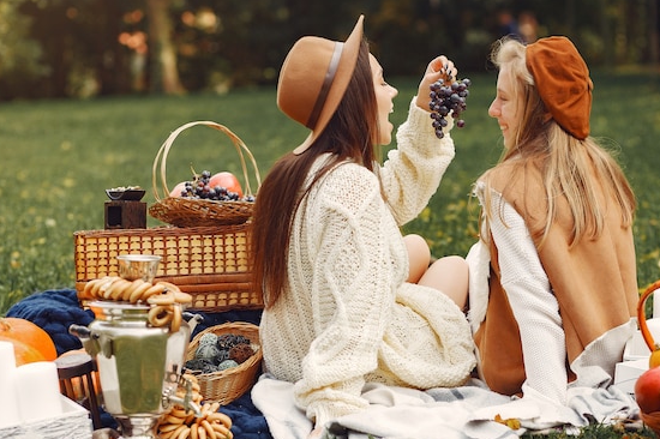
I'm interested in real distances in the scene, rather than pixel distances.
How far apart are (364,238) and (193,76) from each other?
79.6 ft

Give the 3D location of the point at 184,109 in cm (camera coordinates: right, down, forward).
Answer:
(-255, -192, 1753)

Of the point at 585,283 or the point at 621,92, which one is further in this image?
the point at 621,92

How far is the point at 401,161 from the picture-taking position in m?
4.08

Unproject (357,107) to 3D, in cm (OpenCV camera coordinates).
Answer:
(9, -38, 338)

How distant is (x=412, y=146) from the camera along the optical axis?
4041 mm

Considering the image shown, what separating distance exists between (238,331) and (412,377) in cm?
84

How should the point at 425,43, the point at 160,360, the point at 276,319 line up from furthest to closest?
the point at 425,43 → the point at 276,319 → the point at 160,360

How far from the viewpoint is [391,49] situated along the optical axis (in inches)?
985

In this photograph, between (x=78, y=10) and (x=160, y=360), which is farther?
(x=78, y=10)

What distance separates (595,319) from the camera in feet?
11.3

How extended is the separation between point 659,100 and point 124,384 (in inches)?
523

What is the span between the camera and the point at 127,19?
2567 cm

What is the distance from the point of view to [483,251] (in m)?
3.64

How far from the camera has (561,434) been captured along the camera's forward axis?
3183 millimetres

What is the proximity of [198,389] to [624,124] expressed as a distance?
1009cm

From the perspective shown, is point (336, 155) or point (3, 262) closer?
point (336, 155)

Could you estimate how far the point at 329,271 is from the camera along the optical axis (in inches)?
127

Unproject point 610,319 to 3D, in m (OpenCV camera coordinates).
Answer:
(0.99, 0.35, 3.51)

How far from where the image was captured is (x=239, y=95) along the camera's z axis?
67.9 ft

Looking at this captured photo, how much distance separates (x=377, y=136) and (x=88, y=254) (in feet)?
4.55

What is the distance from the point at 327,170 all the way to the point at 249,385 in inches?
35.4

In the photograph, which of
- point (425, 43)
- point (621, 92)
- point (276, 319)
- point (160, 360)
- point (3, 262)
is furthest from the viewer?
point (425, 43)
